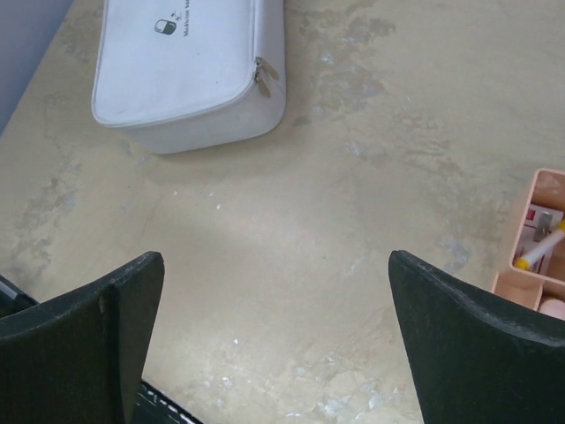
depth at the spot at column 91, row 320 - 3.6 inches
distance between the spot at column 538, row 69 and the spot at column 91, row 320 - 18.8 inches
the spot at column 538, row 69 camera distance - 15.9 inches
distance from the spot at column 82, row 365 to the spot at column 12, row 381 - 0.9 inches
